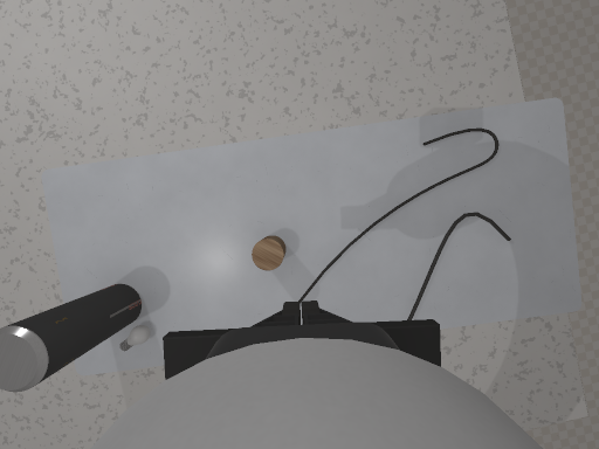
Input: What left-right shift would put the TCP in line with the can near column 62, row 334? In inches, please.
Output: 7.9 in to the left
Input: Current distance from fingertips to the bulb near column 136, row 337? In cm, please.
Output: 26.9 cm
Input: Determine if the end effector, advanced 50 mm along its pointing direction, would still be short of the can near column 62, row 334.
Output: yes
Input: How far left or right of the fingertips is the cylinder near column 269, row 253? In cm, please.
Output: 3.2 cm to the left
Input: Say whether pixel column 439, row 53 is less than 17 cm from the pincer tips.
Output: no
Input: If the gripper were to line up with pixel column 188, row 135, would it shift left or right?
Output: left
